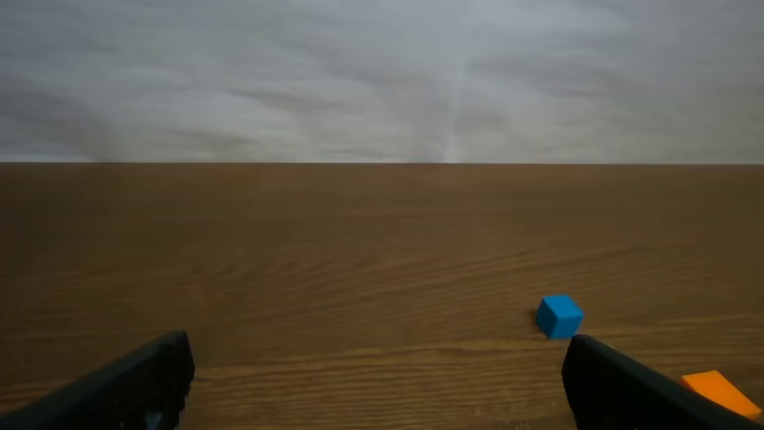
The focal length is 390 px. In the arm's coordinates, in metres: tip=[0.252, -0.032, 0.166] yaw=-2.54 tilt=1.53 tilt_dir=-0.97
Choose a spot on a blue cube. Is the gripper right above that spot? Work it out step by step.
Blue cube: at (560, 315)
Where the gripper would land: below the picture
Offset right in the picture: about 0.161 m
Offset up in the picture: about 0.193 m
Picture right, in the arm's axes = (cos(yaw), sin(yaw)) = (cos(-2.54), sin(-2.54)) = (-0.824, -0.566)
Picture up, in the arm's axes = (-sin(yaw), cos(yaw)) = (0.566, -0.824)
Move = offset right * picture right + offset up * picture up = 0.161 * (-0.824, -0.566) + 0.193 * (0.566, -0.824) = (-0.023, -0.250) m
Goal = tip + move = (0.252, -0.032) + (-0.023, -0.250) = (0.229, -0.282) m
Length of the move = sqrt((-0.023)^2 + (-0.250)^2) = 0.251 m
Lined up (within 0.02 m)? 0.251 >= 0.02, so no
